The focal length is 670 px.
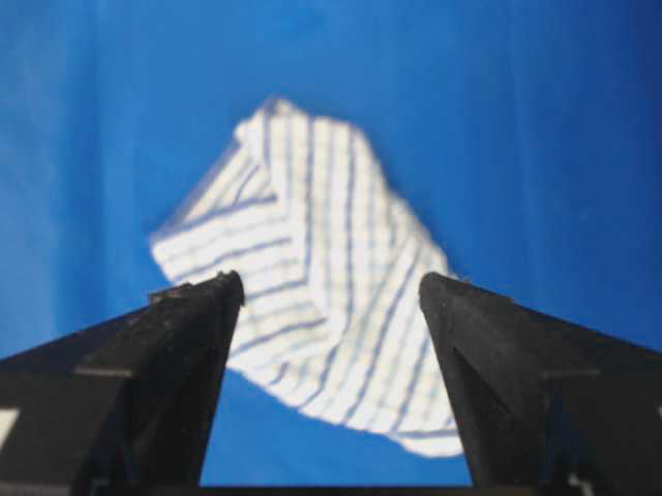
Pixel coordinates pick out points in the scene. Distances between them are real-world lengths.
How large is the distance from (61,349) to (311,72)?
0.355 m

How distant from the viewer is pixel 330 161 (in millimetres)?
395

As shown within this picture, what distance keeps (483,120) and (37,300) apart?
11.57 inches

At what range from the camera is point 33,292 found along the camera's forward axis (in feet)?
1.247

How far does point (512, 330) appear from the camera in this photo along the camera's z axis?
10.2 cm

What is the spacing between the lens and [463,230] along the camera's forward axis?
0.425 meters

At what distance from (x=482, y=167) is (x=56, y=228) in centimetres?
26.3

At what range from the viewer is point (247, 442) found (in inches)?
15.32

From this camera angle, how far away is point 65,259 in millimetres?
386

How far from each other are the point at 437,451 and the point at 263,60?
260mm

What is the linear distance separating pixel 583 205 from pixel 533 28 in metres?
0.121

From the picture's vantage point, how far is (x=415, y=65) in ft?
1.424

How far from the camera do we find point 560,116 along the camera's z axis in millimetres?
442

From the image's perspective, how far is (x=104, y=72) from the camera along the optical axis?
0.400m

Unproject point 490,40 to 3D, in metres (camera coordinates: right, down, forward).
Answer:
(0.107, -0.142, 0.438)

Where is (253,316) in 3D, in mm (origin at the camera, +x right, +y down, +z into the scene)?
(-40, 32, 369)

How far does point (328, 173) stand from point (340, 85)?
0.223ft

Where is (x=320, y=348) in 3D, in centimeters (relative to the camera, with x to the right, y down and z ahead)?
(-0.4, 4.9, 36.6)
